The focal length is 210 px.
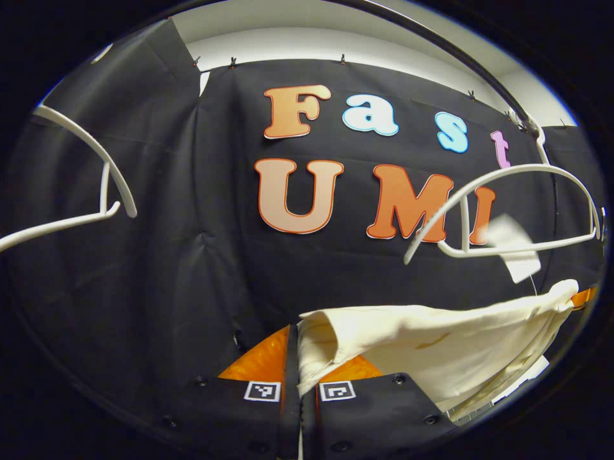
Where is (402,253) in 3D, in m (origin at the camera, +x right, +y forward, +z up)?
(0.379, 0.744, -0.103)

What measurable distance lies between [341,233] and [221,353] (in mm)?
826

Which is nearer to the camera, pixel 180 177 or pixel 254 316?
pixel 180 177

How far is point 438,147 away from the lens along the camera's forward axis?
678mm

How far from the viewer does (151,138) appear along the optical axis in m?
0.49

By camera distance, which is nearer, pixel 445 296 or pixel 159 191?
pixel 159 191

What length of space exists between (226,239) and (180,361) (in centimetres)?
61.5

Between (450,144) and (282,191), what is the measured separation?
778mm

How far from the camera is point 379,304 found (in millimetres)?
779

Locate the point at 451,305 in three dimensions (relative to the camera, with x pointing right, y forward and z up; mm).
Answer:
(679, 719, -395)

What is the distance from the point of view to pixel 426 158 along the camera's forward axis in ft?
2.25

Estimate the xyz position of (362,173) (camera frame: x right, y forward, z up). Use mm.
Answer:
(206, 714, 238)

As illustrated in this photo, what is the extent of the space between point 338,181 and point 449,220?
502 mm

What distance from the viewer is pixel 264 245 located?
2.590ft

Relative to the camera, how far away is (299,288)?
797 mm

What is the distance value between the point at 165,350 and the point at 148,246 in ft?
1.41

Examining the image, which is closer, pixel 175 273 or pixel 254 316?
pixel 175 273

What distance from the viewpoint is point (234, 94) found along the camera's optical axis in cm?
72.3

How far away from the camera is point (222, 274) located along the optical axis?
2.642 feet

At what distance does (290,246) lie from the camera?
2.551ft

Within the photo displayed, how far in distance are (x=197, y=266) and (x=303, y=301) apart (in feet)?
1.51
